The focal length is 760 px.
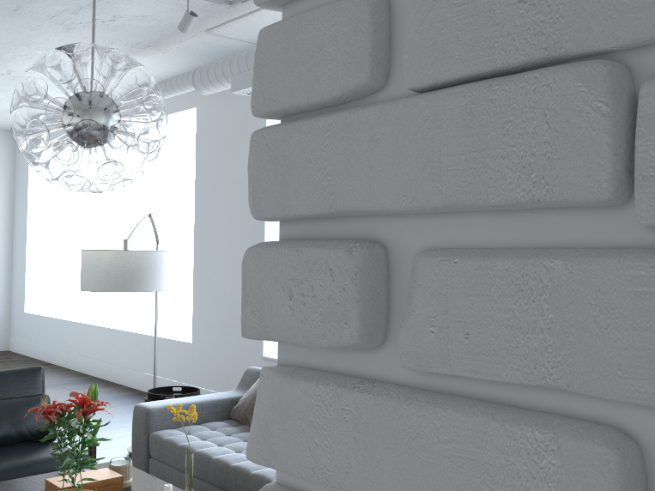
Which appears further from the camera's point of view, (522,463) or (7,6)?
(7,6)

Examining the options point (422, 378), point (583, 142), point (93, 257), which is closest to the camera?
point (583, 142)

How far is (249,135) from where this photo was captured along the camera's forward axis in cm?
668

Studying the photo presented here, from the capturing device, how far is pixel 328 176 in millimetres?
440

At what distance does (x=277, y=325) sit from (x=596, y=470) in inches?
8.3

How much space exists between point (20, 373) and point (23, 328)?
6.31m

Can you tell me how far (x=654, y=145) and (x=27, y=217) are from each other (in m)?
11.5

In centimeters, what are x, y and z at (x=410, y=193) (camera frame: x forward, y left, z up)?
(39, -4, 3)

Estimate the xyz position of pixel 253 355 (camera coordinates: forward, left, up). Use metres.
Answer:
(6.57, 0.63, -0.94)

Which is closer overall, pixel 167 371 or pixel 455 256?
pixel 455 256

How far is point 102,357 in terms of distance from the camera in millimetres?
8859

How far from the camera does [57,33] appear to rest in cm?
615

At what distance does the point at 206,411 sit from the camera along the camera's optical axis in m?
4.81

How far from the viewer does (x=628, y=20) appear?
31 centimetres

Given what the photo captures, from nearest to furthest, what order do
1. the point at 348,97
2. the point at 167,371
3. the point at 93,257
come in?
the point at 348,97, the point at 93,257, the point at 167,371

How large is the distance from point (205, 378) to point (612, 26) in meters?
7.08

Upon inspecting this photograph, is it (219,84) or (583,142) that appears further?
(219,84)

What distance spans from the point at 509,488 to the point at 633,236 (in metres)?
0.13

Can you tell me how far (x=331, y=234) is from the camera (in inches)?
18.4

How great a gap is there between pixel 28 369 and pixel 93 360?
13.4 feet

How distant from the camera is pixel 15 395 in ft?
16.1

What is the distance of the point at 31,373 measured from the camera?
5.03 metres

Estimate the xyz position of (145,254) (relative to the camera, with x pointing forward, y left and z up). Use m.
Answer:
(3.71, 0.88, -0.04)
